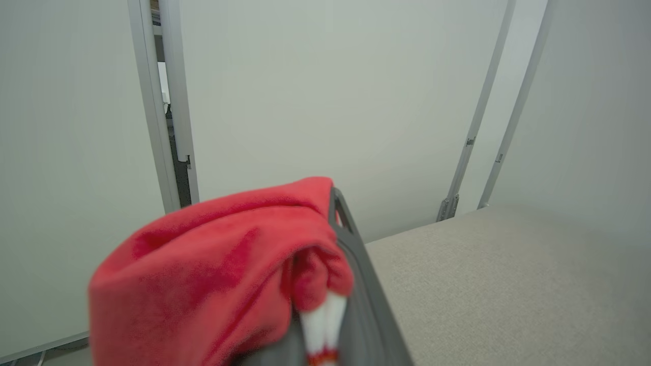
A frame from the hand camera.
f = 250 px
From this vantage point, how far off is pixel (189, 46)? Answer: 18.2 inches
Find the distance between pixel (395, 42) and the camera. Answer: 26.3 inches
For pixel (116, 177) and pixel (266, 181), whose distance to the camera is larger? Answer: Pixel (266, 181)
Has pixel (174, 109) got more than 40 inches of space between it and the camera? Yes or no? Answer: No
